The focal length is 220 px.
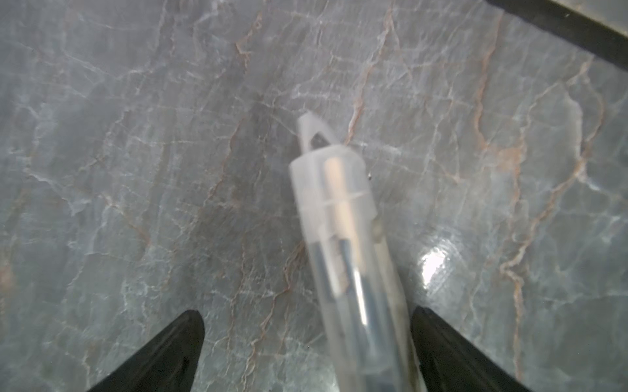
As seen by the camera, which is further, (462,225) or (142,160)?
(142,160)

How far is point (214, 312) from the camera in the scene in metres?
0.115

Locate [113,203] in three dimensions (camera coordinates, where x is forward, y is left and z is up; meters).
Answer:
(0.125, 0.110, -0.005)

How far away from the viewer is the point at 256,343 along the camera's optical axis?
112 millimetres

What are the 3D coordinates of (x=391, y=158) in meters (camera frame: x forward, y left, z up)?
(0.103, -0.040, 0.016)

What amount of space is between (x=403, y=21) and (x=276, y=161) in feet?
0.288

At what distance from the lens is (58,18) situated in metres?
0.133

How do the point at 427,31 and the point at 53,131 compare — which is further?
the point at 53,131

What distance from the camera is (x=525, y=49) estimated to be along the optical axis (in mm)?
97

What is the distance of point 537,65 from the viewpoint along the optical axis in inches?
3.80

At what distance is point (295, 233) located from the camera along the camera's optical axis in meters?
0.109

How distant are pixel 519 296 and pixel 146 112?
7.98 inches

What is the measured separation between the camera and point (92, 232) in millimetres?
127

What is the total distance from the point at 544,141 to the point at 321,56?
0.106 m

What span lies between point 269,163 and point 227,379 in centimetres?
10.7

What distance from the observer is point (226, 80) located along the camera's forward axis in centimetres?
11.6
